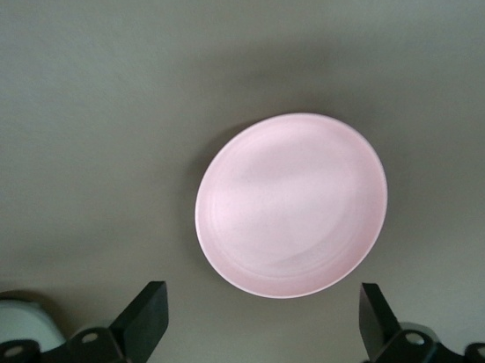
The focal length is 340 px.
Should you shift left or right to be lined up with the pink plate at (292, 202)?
right
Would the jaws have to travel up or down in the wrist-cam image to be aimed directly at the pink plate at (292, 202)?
up
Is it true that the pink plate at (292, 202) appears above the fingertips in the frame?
yes
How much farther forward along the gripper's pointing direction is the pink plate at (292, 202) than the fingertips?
about 20.3 centimetres
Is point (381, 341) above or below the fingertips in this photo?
below
